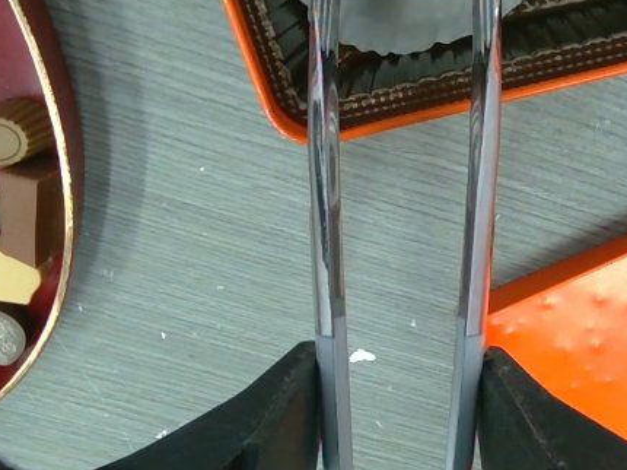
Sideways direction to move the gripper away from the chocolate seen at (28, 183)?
right

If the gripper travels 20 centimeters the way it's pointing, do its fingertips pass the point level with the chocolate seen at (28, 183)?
yes

